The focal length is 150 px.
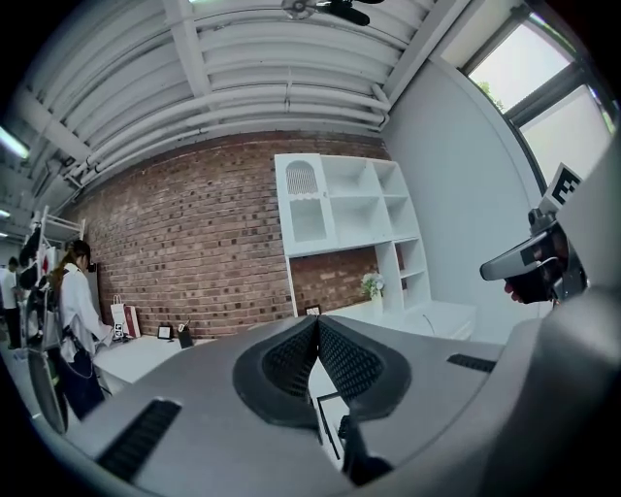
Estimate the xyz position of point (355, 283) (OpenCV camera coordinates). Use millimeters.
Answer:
(349, 310, 1121)

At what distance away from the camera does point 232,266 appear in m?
0.963

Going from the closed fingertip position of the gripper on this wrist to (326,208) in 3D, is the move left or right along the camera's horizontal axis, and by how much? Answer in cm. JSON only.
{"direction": "right", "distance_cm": 7.6}

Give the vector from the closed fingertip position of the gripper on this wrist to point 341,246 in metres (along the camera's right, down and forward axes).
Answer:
(0.157, -0.049, 0.707)

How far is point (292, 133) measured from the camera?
1.227m

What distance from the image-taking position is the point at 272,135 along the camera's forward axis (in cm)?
118.1

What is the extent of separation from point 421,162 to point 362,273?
3.818 feet

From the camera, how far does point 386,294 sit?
993 mm

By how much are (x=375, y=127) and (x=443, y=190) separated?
97.5 cm

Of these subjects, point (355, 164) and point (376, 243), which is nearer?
point (376, 243)

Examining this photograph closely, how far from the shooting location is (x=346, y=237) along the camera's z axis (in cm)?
109.0

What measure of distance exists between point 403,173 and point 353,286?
1.263m

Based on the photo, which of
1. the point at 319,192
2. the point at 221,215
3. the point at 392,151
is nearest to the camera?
the point at 319,192

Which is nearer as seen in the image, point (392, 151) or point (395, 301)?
point (395, 301)

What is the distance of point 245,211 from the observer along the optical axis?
1037 millimetres

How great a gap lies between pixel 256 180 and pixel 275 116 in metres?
0.631

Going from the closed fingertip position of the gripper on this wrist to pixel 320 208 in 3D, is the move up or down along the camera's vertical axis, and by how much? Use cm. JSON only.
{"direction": "up", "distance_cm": 26.6}

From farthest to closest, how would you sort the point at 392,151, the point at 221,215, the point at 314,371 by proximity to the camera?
the point at 392,151, the point at 221,215, the point at 314,371

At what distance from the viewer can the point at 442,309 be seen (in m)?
0.704

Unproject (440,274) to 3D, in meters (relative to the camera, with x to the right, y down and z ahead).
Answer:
(1.107, 0.251, 1.014)

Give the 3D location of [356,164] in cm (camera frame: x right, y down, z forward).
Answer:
(34.1, -61.8, 101.0)

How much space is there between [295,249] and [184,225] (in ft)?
3.056

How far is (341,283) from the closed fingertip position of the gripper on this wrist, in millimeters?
1041

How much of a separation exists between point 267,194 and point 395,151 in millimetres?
1441

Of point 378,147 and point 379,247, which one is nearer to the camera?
point 379,247

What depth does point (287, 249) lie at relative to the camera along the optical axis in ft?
2.452

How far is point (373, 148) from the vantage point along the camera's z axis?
1400mm
